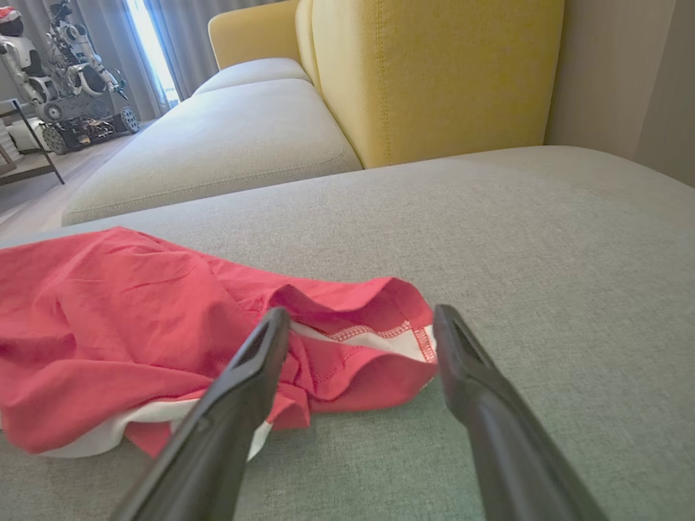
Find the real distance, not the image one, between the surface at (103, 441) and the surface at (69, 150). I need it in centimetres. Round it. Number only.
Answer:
350
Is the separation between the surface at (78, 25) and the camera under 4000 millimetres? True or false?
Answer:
True
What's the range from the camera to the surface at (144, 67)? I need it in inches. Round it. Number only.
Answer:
129
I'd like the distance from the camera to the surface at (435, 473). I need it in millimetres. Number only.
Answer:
147
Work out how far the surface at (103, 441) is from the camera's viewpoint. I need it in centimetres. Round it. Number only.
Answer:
16
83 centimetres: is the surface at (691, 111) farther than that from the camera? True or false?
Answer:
False
